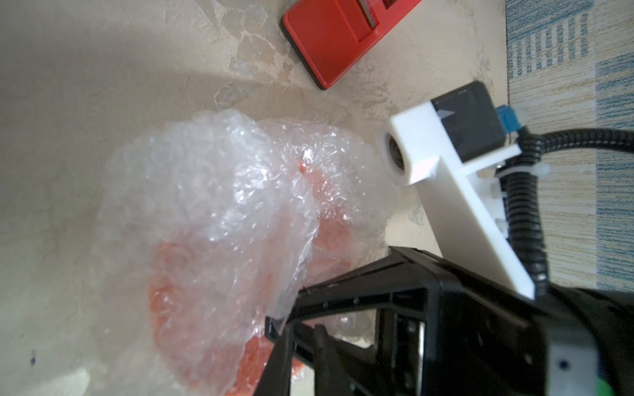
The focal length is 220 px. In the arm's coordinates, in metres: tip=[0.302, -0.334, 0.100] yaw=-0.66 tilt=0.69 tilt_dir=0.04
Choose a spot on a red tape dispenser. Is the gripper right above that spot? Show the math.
Red tape dispenser: pixel (336, 40)
Where the gripper would land: (297, 307)
Error right in the picture ≈ 0.058 m
Error up in the picture ≈ 0.152 m
Picture right, in the arm's axes = (cos(yaw), sin(yaw)) = (cos(-0.66), sin(-0.66)) = (0.790, -0.613)
Picture up, in the arm's axes = (-sin(yaw), cos(yaw)) = (0.613, 0.790)
Move = error right · picture right + error up · picture up = 0.058 · (0.790, -0.613) + 0.152 · (0.613, 0.790) = (0.139, 0.085) m
Goal = tip + move = (0.302, -0.334) + (0.139, 0.085) = (0.441, -0.249) m
Distance to move = √(0.139² + 0.085²) = 0.163 m
Lined up (within 0.02 m)? 0.163 ≥ 0.02, so no
